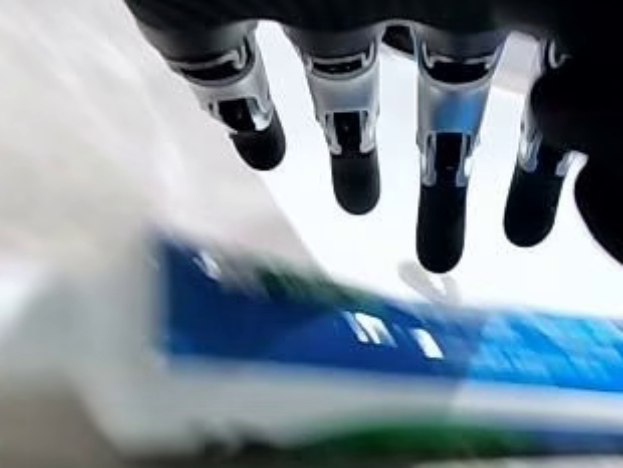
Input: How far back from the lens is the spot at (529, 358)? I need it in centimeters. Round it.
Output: 20
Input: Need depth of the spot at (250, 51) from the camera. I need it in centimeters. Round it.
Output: 12
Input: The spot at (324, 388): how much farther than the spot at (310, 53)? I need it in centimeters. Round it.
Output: 4
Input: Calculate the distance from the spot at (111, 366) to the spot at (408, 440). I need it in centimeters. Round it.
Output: 8
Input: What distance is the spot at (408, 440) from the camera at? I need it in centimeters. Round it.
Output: 17
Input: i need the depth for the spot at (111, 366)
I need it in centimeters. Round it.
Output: 17
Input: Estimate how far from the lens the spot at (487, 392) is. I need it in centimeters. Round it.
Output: 18
